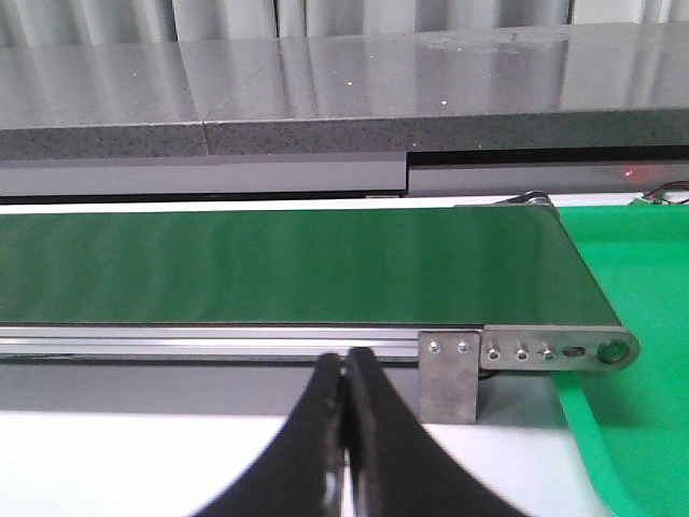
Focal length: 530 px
(1) From the spot at column 515, row 301, how far is the spot at column 205, row 27?
(1) 109.2cm
(2) 218.0cm
Solution: 1
(2) What's the distance between the spot at column 305, row 451 and the spot at column 357, row 502?
(1) 3.0cm
(2) 1.7cm
Solution: 2
(3) From this vantage point, how far off is the spot at column 305, row 451?
(1) 5.2cm
(2) 7.5cm
Solution: 2
(4) Which of the two, the spot at column 205, row 27 or the spot at column 169, row 375, is further from the camera?
(1) the spot at column 169, row 375
(2) the spot at column 205, row 27
Solution: 2
(5) Looking at this photo, what's the depth of the spot at column 590, row 377?
(1) 34.3cm
(2) 50.0cm
(3) 72.7cm
Solution: 1
(6) Looking at this photo, what's the depth of the spot at column 342, row 204?
(1) 60.1cm
(2) 128.6cm
Solution: 1
(7) How far does the spot at column 590, row 377 sit from the spot at column 342, row 204?
(1) 23.4cm
(2) 46.7cm
(3) 16.5cm
(4) 33.0cm
Solution: 4
(8) Along the camera's optical axis, how much farther is the spot at column 515, row 301 than the spot at column 357, row 502?
(1) 22.2cm
(2) 58.0cm
(3) 35.9cm
Solution: 1
